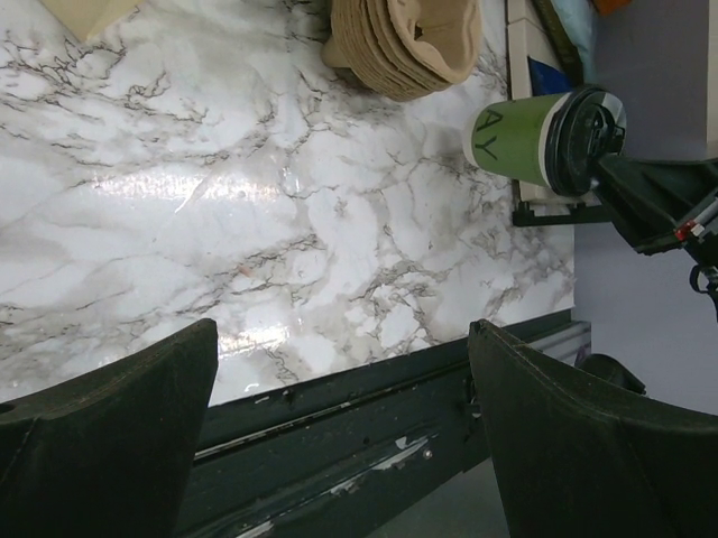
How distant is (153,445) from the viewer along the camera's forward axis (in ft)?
0.338

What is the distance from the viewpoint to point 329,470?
14.77 inches

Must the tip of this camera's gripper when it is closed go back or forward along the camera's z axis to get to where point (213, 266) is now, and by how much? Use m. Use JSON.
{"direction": "forward", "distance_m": 0.149}

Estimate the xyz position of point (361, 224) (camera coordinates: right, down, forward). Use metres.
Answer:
(0.000, -0.045, 0.395)

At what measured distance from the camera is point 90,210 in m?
0.245

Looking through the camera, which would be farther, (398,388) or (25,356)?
(398,388)

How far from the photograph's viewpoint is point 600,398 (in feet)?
0.264

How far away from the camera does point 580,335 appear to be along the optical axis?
2.569 feet

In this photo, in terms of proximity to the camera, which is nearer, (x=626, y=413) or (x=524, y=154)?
(x=626, y=413)

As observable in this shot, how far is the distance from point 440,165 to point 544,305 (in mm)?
327

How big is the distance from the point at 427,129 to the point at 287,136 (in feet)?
0.597

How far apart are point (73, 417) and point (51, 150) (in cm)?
21.4

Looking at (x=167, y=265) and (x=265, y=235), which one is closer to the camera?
(x=167, y=265)

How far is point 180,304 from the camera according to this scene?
0.926 feet

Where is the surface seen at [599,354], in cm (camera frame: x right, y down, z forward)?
(28.6, 9.7, 52.5)

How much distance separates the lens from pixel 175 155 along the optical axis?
277mm

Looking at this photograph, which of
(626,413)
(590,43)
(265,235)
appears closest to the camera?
(626,413)

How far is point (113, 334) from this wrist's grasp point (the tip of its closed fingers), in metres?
0.175

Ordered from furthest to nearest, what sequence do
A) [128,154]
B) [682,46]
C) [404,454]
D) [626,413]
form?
1. [682,46]
2. [404,454]
3. [128,154]
4. [626,413]

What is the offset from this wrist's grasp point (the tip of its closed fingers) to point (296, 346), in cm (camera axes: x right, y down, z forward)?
(-4.5, 3.9, 19.9)

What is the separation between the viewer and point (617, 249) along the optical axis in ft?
2.470

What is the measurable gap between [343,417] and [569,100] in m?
0.320

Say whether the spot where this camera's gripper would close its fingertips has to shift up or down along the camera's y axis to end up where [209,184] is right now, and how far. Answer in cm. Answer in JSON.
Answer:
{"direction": "up", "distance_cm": 7.9}

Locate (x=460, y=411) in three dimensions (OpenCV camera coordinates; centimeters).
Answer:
(11.5, 16.1, 51.3)

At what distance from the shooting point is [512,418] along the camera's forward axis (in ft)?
0.354

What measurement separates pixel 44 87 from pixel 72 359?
0.478 ft

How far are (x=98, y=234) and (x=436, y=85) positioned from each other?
0.252 meters
